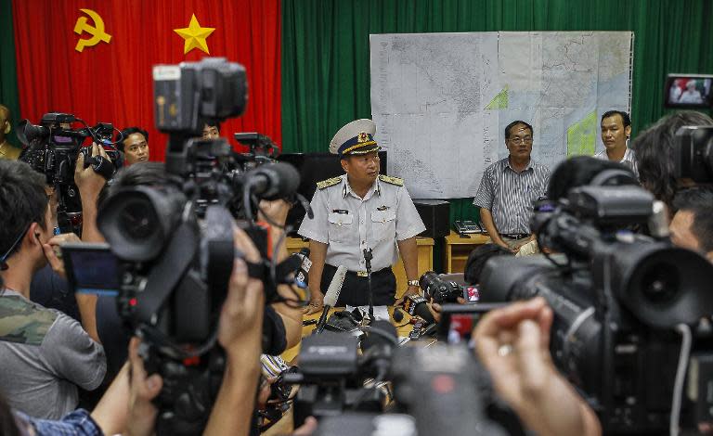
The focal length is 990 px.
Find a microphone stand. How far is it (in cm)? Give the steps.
Position in the image: (369, 283)
Endpoints: (368, 249), (371, 322)
Apparent size = sqrt((371 - 368)^2 + (322 - 249)^2) = 73 px
True size: about 28.5 cm
Distance from the camera = focal length * true size / apparent size = 990 * 28.5 / 73 = 386.5 cm
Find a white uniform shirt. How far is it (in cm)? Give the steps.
Position in the image: (362, 224)
Endpoints: (300, 226), (421, 221)
Apparent size = sqrt((421 - 300)^2 + (226 - 221)^2) = 121 px
True size: about 57.3 cm
Distance from the camera = focal length * true size / apparent size = 990 * 57.3 / 121 = 468.8 cm
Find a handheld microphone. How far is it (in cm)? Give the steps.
Position in the image: (331, 296)
Endpoints: (317, 334), (343, 265)
Apparent size = sqrt((343 - 317)^2 + (334 - 265)^2) = 74 px
True size: about 27.6 cm
Distance from the camera = focal length * true size / apparent size = 990 * 27.6 / 74 = 369.2 cm
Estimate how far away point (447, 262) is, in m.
5.677
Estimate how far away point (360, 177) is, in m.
4.640
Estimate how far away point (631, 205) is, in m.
2.376
